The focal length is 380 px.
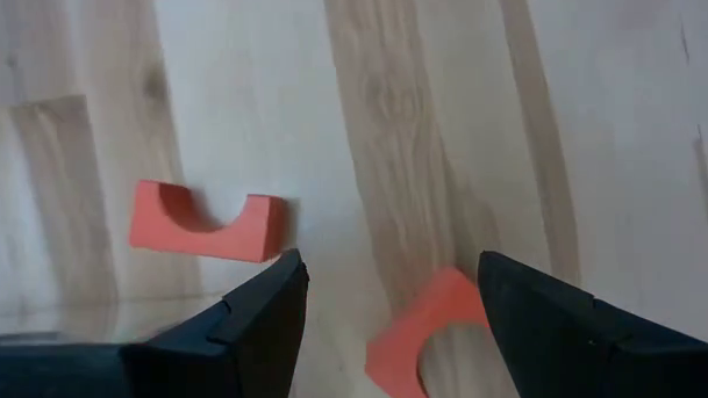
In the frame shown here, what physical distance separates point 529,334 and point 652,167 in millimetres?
168

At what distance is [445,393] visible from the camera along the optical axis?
187mm

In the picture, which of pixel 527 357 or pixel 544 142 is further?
pixel 544 142

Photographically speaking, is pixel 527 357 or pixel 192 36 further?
pixel 192 36

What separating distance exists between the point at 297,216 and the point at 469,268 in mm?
92

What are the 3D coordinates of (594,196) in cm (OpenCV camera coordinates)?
(12.4, -0.1, 19.1)

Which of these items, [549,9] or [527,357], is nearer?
[527,357]

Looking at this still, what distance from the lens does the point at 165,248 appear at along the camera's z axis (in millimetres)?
163

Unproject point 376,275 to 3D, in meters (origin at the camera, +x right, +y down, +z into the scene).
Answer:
(0.011, 0.039, 0.191)

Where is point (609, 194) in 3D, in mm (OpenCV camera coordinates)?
(132, -2, 191)

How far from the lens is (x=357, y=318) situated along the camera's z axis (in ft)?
0.62

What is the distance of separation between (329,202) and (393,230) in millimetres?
36

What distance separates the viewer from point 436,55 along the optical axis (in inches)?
7.70

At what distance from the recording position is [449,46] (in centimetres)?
19.6

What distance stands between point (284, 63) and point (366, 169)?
0.231 feet

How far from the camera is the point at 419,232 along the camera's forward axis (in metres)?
0.19

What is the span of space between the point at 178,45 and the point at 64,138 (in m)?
0.08

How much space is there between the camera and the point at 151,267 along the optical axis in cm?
19.2

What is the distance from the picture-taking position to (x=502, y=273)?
9.0cm

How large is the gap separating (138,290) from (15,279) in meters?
0.06

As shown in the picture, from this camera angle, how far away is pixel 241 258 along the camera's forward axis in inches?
6.45
